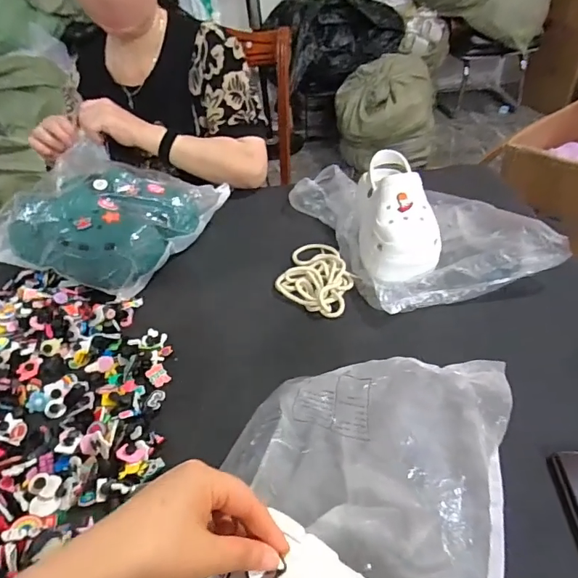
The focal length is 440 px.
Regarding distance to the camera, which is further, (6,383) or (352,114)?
(352,114)

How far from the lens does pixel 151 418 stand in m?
0.502

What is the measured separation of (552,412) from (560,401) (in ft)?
0.057

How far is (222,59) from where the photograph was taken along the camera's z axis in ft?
2.812

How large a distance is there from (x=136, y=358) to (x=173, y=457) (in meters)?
0.145

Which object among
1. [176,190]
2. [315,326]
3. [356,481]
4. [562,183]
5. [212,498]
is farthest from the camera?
[562,183]

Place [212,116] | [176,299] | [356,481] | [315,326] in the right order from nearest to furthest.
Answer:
[356,481] → [315,326] → [176,299] → [212,116]

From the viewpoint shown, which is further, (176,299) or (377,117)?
(377,117)

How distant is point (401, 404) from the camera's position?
14.21 inches

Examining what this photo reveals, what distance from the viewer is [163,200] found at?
0.734 metres

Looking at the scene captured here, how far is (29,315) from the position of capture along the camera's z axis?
63.2cm

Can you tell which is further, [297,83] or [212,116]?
[297,83]

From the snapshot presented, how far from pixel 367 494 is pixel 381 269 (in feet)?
1.029

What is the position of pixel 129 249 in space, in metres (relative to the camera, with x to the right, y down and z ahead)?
(-0.230, -0.056, 0.651)

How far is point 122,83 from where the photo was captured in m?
0.921

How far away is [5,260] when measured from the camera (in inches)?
29.60

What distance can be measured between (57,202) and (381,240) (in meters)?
0.478

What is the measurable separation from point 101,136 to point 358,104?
1.839m

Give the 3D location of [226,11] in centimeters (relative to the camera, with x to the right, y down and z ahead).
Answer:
(-33.4, -149.4, 250.8)

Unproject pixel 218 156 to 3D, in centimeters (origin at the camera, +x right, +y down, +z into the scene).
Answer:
(-13.2, -24.8, 85.6)

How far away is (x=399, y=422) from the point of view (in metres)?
0.360

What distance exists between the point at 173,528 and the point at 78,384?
366 mm

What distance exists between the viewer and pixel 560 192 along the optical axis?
1265 mm
